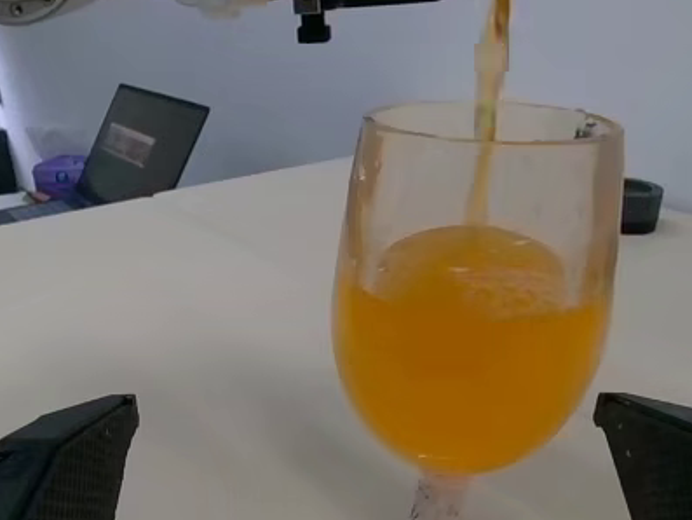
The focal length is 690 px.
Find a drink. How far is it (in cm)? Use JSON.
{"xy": [468, 349], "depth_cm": 16.5}
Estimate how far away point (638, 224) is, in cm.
59.4
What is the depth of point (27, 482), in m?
0.071
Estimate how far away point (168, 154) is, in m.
1.030
